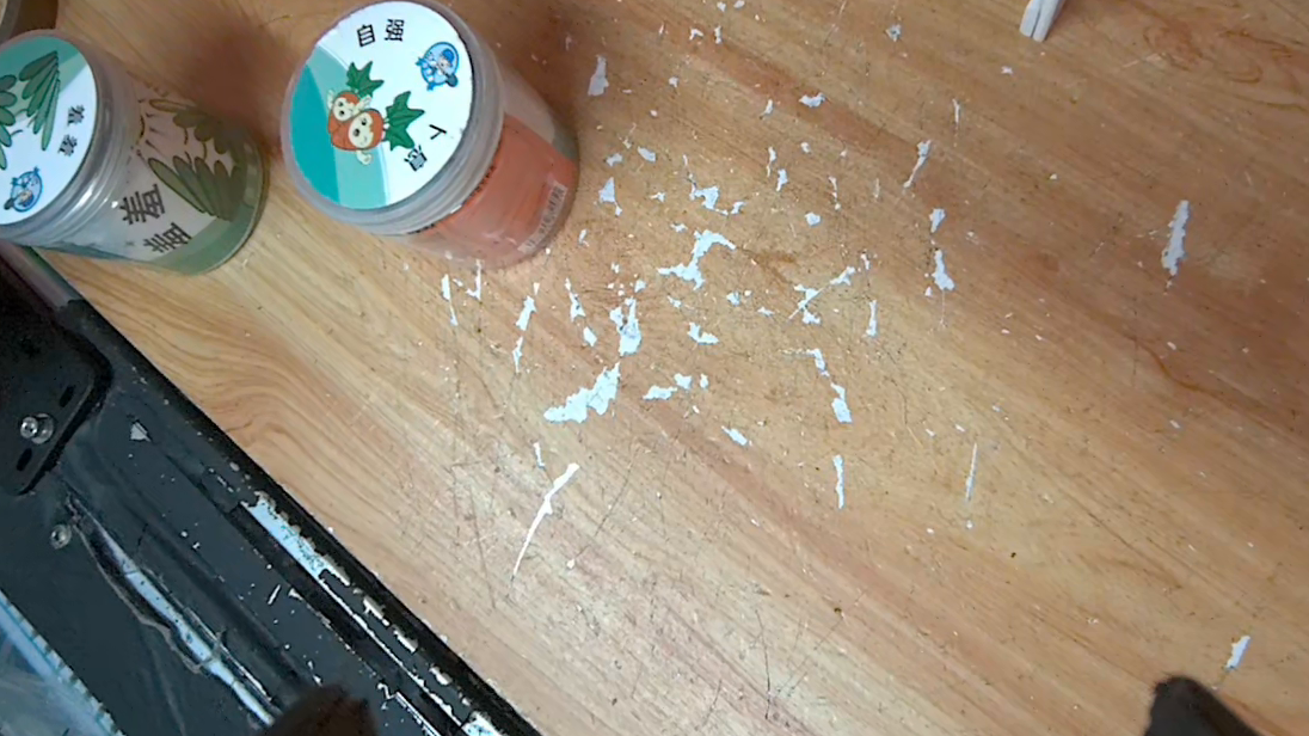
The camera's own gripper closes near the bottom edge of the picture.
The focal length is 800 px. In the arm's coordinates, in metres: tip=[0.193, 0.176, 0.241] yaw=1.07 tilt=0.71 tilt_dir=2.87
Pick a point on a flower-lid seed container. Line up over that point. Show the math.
Flower-lid seed container: pixel (86, 165)
Spot straight below the gripper: (869, 547)
Offset right in the image ≈ -0.300 m
Offset up in the image ≈ 0.136 m
Image right, in the arm's axes = (cos(yaw), sin(yaw)) = (cos(1.07), sin(1.07)) = (0.480, 0.877)
Image up, in the arm's axes = (-sin(yaw), cos(yaw)) = (-0.877, 0.480)
Move = offset right × image right + offset up × image up = -0.300 × (0.480, 0.877) + 0.136 × (-0.877, 0.480) = (-0.263, -0.198) m
Goal = tip + move = (0.193, 0.176) + (-0.263, -0.198) = (-0.070, -0.022) m
Distance to move = √((-0.263)² + (-0.198)²) = 0.329 m
Lined up to begin with (within 0.02 m)? 0.329 ≥ 0.02, so no
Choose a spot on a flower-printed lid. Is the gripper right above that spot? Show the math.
Flower-printed lid: pixel (381, 96)
Spot straight below the gripper: (869, 547)
Offset right in the image ≈ -0.168 m
Offset up in the image ≈ 0.151 m
Image right, in the arm's axes = (cos(yaw), sin(yaw)) = (cos(1.07), sin(1.07)) = (0.480, 0.877)
Image up, in the arm's axes = (-sin(yaw), cos(yaw)) = (-0.877, 0.480)
Move = offset right × image right + offset up × image up = -0.168 × (0.480, 0.877) + 0.151 × (-0.877, 0.480) = (-0.213, -0.075) m
Goal = tip + move = (0.193, 0.176) + (-0.213, -0.075) = (-0.020, 0.101) m
Distance to move = √((-0.213)² + (-0.075)²) = 0.226 m
Lined up (within 0.02 m)? 0.226 ≥ 0.02, so no
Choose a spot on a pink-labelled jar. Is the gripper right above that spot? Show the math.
Pink-labelled jar: pixel (429, 151)
Spot straight below the gripper: (869, 547)
Offset right in the image ≈ -0.146 m
Offset up in the image ≈ 0.130 m
Image right, in the arm's axes = (cos(yaw), sin(yaw)) = (cos(1.07), sin(1.07)) = (0.480, 0.877)
Image up, in the arm's axes = (-sin(yaw), cos(yaw)) = (-0.877, 0.480)
Move = offset right × image right + offset up × image up = -0.146 × (0.480, 0.877) + 0.130 × (-0.877, 0.480) = (-0.184, -0.066) m
Goal = tip + move = (0.193, 0.176) + (-0.184, -0.066) = (0.009, 0.110) m
Distance to move = √((-0.184)² + (-0.066)²) = 0.195 m
Lined up (within 0.02 m)? 0.195 ≥ 0.02, so no
